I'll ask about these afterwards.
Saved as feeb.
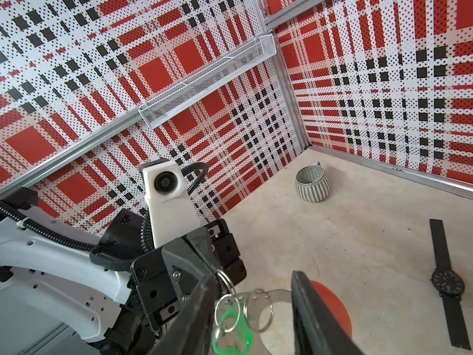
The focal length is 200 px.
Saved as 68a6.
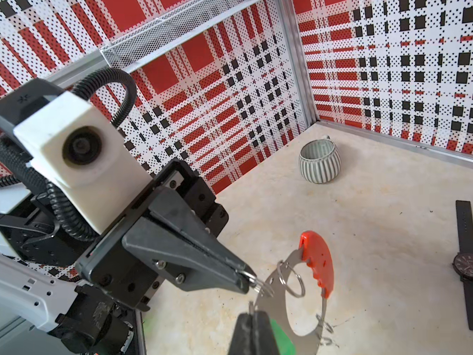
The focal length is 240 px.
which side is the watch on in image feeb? right
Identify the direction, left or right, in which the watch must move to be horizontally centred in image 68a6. left
